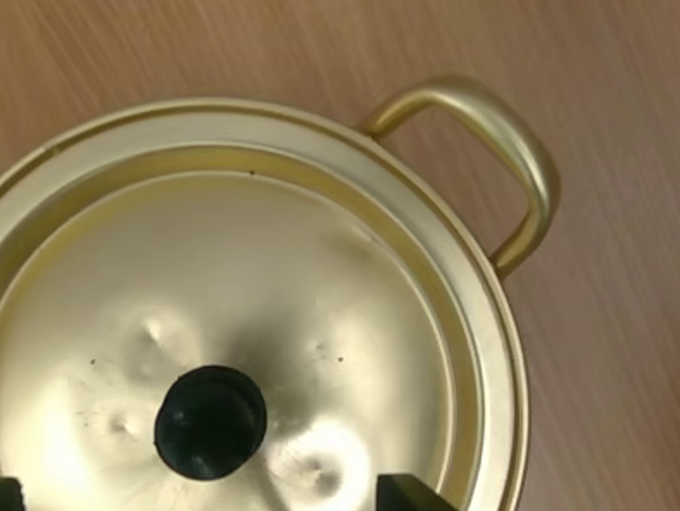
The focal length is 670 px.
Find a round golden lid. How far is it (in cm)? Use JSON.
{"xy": [209, 315], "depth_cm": 17.8}
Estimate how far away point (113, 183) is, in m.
0.182
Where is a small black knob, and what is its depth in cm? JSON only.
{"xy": [213, 418], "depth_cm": 15.2}
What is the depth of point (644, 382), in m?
0.247
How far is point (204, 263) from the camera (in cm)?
17.9
